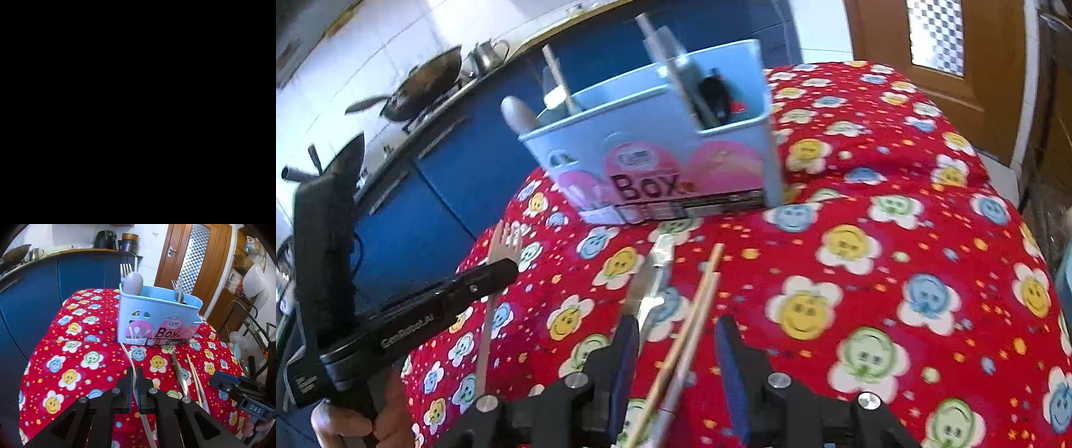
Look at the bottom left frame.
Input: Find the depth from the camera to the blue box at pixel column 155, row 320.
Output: 179 millimeters
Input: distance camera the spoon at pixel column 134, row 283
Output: 128 millimeters
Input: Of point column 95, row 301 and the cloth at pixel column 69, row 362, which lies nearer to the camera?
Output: the cloth at pixel column 69, row 362
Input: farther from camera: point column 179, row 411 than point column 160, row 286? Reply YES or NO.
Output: NO
